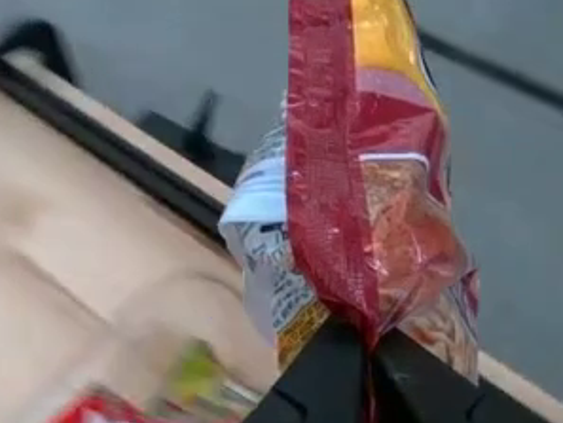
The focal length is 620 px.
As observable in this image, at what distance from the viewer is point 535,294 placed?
1.447 metres

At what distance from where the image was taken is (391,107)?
113 millimetres

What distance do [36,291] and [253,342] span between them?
0.158 metres

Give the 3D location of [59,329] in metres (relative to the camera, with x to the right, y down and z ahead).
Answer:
(-0.149, 0.079, 0.416)

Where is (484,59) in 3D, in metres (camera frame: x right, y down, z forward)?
(0.669, -0.498, 2.019)

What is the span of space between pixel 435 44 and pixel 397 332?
2.125 meters

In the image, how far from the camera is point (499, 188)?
1664mm

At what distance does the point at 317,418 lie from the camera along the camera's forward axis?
6.6 cm

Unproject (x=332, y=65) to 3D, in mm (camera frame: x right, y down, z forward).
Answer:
(10, -27, 117)

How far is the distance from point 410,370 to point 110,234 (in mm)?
412

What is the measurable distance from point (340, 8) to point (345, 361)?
0.075 meters

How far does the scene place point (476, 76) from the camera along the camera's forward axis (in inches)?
77.30

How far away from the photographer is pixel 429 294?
10.4 centimetres

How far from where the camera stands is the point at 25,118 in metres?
0.545

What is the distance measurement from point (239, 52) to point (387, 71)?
1.953m

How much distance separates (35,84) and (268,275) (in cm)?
50.2

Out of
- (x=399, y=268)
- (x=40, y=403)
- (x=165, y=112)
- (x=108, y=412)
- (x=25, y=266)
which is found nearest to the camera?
(x=399, y=268)

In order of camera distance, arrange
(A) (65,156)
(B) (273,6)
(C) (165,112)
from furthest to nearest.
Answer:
(B) (273,6)
(C) (165,112)
(A) (65,156)

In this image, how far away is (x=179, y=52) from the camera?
200.2 centimetres

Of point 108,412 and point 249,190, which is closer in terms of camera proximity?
point 249,190

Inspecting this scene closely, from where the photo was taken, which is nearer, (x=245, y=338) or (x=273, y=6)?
(x=245, y=338)

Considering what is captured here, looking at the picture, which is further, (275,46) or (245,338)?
(275,46)

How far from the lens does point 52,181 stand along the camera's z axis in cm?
49.8
